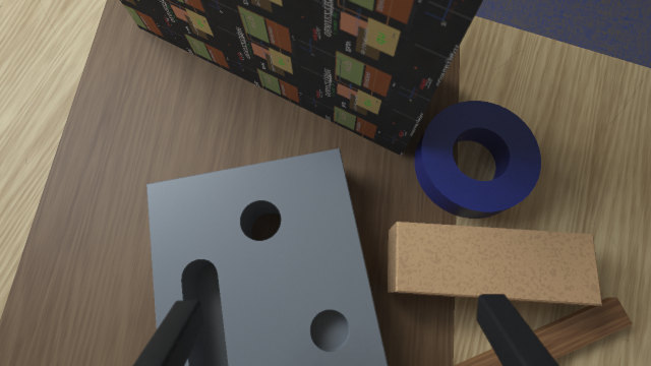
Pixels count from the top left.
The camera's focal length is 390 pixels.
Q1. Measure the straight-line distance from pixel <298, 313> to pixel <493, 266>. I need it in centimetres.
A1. around 9.8 cm

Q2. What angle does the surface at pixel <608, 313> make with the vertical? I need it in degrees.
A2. around 90°

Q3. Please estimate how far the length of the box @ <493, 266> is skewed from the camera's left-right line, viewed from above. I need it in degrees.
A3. around 4°

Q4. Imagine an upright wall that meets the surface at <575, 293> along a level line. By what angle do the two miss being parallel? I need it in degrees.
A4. around 90°

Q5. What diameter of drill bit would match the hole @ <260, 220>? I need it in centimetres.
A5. around 2.1 cm

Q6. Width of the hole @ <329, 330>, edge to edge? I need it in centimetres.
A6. around 1.8 cm

